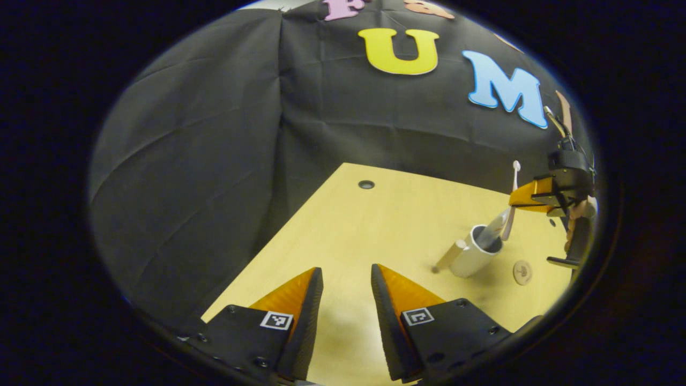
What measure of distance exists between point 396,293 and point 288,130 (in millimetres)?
985

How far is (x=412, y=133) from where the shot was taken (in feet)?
2.087

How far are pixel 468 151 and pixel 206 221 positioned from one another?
1159mm

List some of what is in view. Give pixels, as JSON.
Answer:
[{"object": "white cup", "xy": [471, 257]}, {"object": "round tan coaster", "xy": [522, 272]}, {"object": "yellow desktop", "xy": [375, 230]}, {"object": "white toothbrush", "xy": [515, 177]}, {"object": "toothpaste", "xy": [492, 230]}]

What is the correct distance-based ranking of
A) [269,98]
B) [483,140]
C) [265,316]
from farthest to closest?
[269,98]
[483,140]
[265,316]

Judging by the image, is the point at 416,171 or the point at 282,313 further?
the point at 416,171

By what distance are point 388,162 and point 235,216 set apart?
2.608 ft

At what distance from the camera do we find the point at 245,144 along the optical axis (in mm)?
668

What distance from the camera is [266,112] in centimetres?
71.0

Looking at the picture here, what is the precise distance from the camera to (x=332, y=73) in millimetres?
599

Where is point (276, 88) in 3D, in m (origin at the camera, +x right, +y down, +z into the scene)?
(-0.348, -0.647, 0.690)

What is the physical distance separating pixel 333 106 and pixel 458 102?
1.828 feet

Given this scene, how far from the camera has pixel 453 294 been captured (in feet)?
0.844

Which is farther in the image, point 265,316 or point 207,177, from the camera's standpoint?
point 207,177

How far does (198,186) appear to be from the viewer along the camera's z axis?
499 millimetres

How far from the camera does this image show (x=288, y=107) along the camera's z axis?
78.5cm

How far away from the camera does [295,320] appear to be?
66mm

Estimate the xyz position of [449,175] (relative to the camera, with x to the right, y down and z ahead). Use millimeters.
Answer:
(478, -106, 657)
